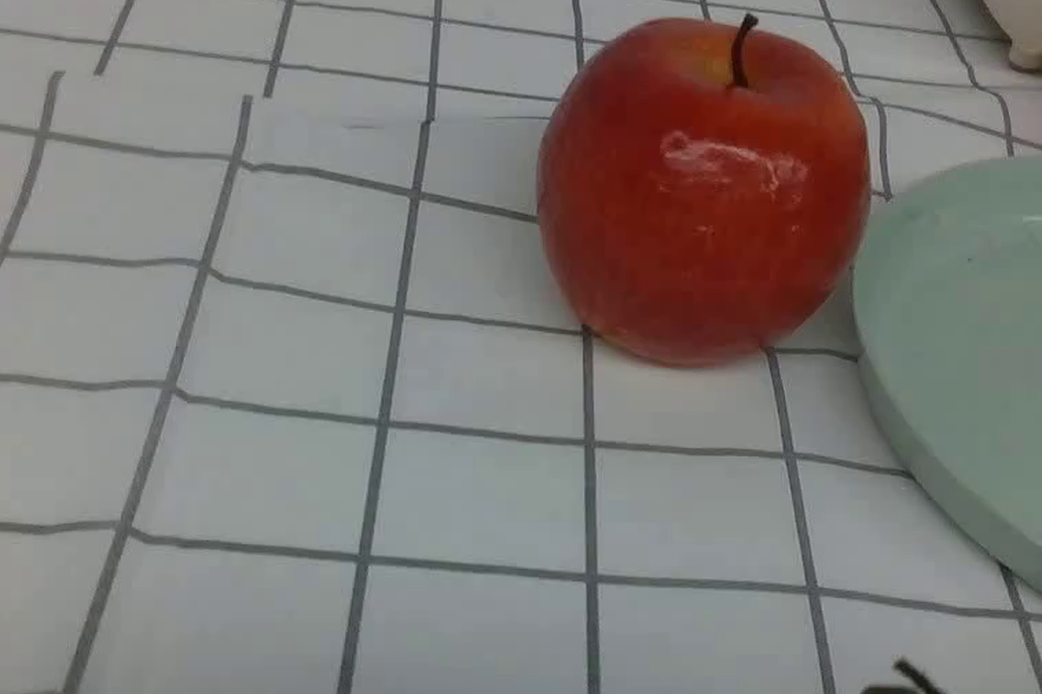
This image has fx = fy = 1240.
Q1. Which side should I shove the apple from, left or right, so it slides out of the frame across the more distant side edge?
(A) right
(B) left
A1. (A)

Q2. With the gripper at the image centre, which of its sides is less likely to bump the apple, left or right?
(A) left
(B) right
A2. (A)

